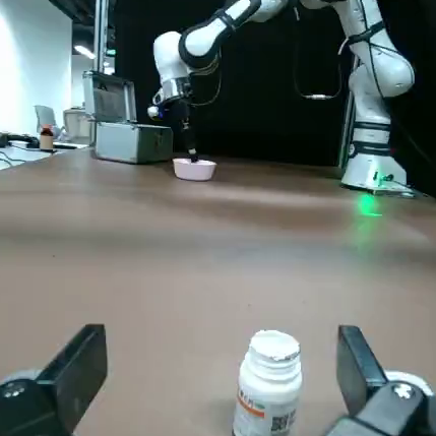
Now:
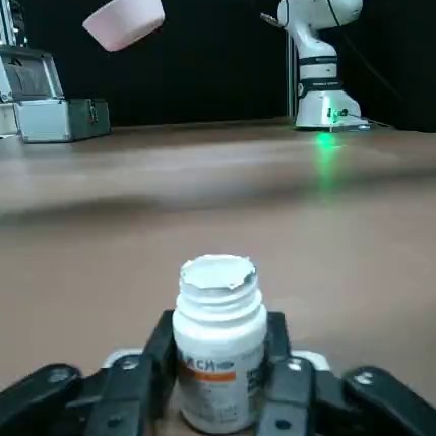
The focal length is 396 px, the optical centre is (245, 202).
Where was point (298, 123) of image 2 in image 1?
[344, 181]
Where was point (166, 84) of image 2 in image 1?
[228, 120]
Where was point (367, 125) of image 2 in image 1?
[410, 193]
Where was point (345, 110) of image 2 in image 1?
[390, 175]
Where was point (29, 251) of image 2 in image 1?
[107, 277]
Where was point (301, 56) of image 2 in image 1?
[355, 118]
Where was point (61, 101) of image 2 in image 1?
[134, 127]
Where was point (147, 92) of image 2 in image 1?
[210, 125]
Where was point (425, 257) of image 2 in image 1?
[416, 347]
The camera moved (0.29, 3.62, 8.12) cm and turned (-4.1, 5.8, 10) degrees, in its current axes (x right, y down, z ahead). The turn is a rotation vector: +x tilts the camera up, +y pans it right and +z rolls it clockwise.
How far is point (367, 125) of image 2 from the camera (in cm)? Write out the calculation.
In image 1: (410, 193)
Lens distortion: small
Without the rotation = (410, 193) rotated by (4.1, -5.8, -10) degrees = (359, 141)
Disparity in y = 141 − 125 = 16 px
Pixels from centre = 141 − 202 = -61 px
Depth = (focal length × move down − pixels from centre × move ahead) ÷ disparity = (396 × 3.62 − (-61) × 8.12) ÷ 16 = (1433.52 − (-495.32)) ÷ 16 = 1928.84 ÷ 16 = 120.6 cm
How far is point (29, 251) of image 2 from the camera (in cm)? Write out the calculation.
In image 1: (107, 277)
Lens distortion: small
Without the rotation = (107, 277) rotated by (4.1, -5.8, -10) degrees = (76, 277)
Disparity in x = 76 − 29 = 47 px
Pixels from centre = 76 − 245 = -169 px
Depth = (focal length × move right − pixels from centre × move ahead) ÷ disparity = (396 × 0.29 − (-169) × 8.12) ÷ 47 = (114.84 − (-1372.28)) ÷ 47 = 1487.12 ÷ 47 = 31.6 cm
